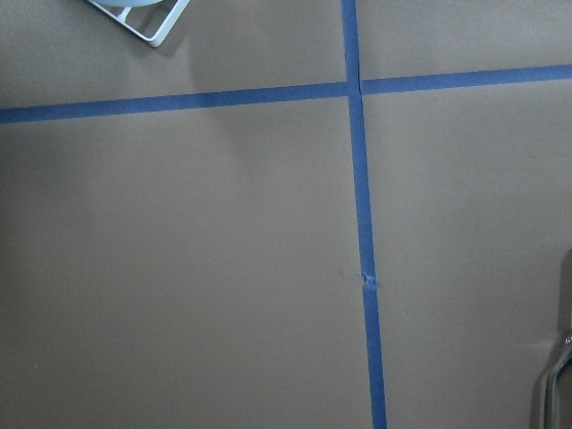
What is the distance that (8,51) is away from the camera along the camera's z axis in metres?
0.322

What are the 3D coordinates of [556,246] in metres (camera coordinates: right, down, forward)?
(0.190, 0.022, 0.336)

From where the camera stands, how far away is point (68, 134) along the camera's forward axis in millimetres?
325

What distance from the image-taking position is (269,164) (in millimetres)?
329

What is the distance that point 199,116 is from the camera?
0.327 metres

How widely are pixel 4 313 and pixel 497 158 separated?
36.0 centimetres

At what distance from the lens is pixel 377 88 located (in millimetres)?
329

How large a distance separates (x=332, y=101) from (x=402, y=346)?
0.585 feet

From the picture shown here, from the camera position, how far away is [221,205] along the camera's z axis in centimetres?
33.0

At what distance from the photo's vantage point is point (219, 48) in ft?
1.067

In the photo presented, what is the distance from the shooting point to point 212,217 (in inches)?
12.98

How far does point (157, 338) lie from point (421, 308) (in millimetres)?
186

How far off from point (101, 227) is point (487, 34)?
298mm

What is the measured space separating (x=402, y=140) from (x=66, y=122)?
0.759ft

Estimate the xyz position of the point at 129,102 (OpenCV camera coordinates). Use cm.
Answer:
(-10.7, -7.6, 32.5)

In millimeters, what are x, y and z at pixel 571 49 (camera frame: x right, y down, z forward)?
(199, -115, 331)

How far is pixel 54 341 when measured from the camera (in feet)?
1.084

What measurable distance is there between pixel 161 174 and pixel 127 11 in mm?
110
